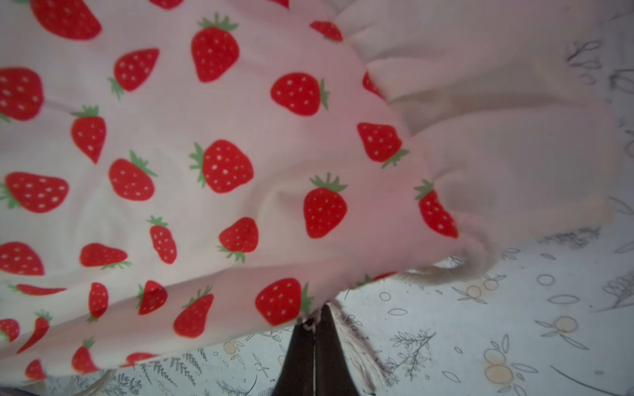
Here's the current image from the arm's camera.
From the camera's viewpoint, the closer of the point at (522, 379) and the point at (261, 42) is the point at (261, 42).
When the point at (202, 363) and the point at (456, 382) are compared by camera distance, the farther is the point at (202, 363).
The segment joining the point at (202, 363) and the point at (479, 275) has a length of 24cm.
From the lens, the point at (545, 375) is about 12cm away.
Going straight from the point at (261, 42) to the point at (545, 375) covers 21cm.
The camera is separated from the point at (479, 275) by 12cm.
As the crow flies, the point at (456, 382) to the point at (508, 169) is 12cm.
From where the picture was taken, the point at (508, 169) is about 10cm away.
